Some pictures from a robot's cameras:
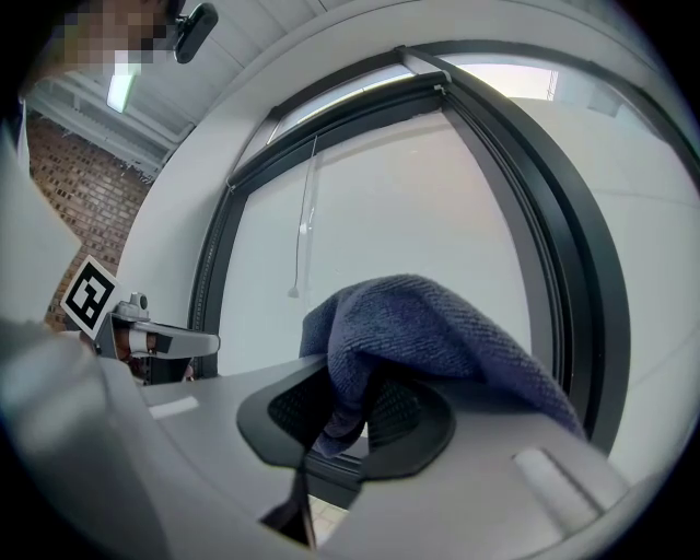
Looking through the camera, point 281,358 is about 12.8 in away.
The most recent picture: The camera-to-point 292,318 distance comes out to 13.3 in.
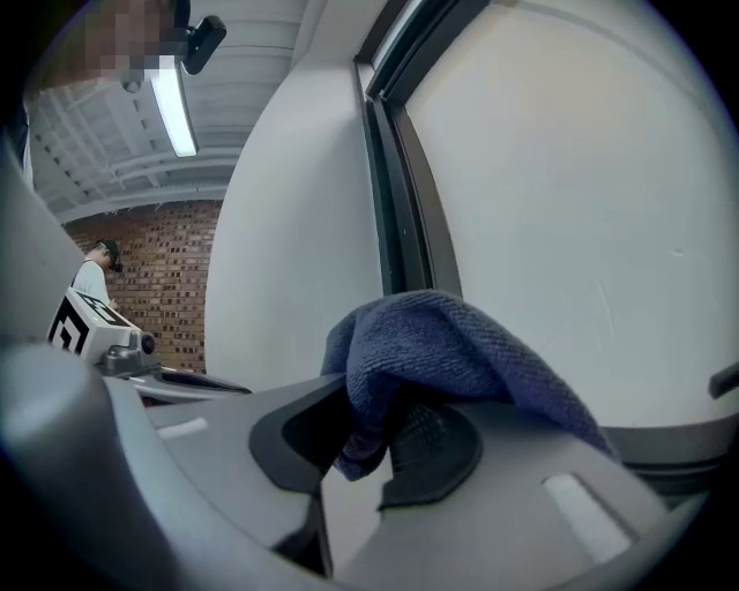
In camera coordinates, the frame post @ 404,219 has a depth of 10.2 in.
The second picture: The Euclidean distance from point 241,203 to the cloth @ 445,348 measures 13.6 in.
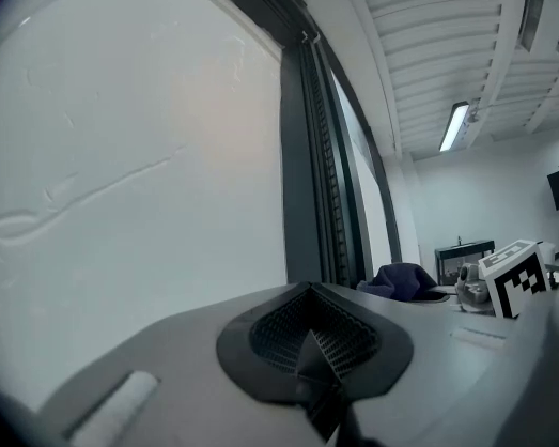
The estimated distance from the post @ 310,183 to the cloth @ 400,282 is 6.6 in.
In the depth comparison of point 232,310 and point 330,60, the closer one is point 232,310.
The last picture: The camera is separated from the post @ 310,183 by 8.3 in.
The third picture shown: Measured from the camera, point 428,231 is 87.1 in away.
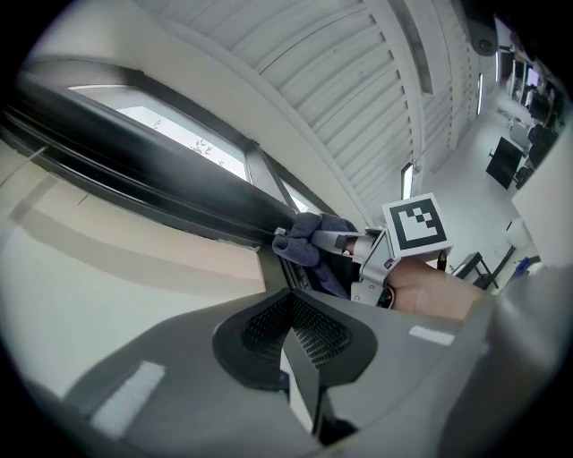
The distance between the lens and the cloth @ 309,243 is 8.6 in.
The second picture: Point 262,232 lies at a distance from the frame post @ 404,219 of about 8.8 in.
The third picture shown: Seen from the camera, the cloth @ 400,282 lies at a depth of 5.9 in.
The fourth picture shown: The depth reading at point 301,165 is 45.9 in.
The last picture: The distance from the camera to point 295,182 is 48.7 in.
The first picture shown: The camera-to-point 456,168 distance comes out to 10.3 in.
